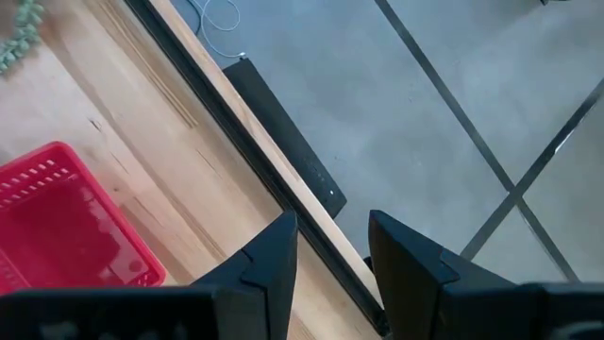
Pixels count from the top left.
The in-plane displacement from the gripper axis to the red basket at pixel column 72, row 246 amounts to 9.6 inches to the left and 4.7 inches down.
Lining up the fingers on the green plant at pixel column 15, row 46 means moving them 12.2 inches to the left and 2.6 inches up.
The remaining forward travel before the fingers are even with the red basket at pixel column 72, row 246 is 6.2 inches.
